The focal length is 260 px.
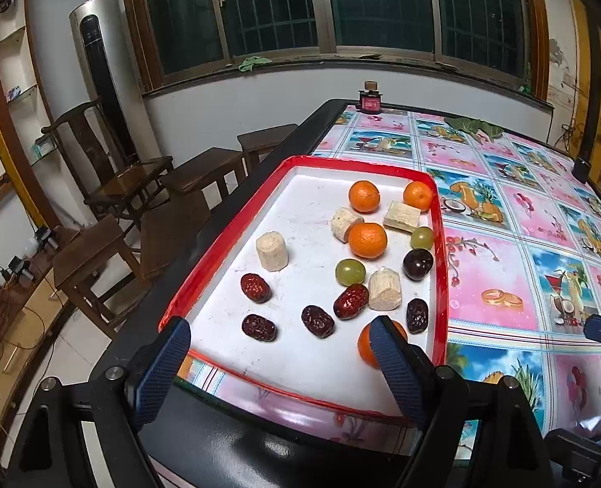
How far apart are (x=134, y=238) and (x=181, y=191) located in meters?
0.82

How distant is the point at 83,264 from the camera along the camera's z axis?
0.71 metres

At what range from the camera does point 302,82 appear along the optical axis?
1.26m

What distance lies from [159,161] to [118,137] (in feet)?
1.37

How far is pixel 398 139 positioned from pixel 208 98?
145.2cm

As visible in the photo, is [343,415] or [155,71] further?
[155,71]

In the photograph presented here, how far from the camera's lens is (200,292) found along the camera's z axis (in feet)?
0.70

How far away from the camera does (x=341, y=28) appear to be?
109.4 cm

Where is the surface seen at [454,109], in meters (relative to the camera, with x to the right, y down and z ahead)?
(0.851, -0.721, 1.095)

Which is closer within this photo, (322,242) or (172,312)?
(172,312)

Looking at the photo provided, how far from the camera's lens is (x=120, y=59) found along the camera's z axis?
1.08 metres

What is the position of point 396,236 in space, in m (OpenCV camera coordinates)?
(0.102, -0.008, 0.264)

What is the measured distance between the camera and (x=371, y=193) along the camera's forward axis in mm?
275

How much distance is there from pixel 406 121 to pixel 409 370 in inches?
25.54

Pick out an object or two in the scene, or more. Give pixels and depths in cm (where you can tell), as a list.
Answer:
- orange (365, 347)
- dark plum (417, 264): 20.8 cm
- small dark jar (370, 98): 58.8 cm
- red-rimmed white tray (224, 241): 24.6 cm

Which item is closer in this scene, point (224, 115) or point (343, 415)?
point (343, 415)

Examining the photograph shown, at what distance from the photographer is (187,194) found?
100.8 cm

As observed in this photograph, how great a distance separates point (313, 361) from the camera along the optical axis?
174 millimetres
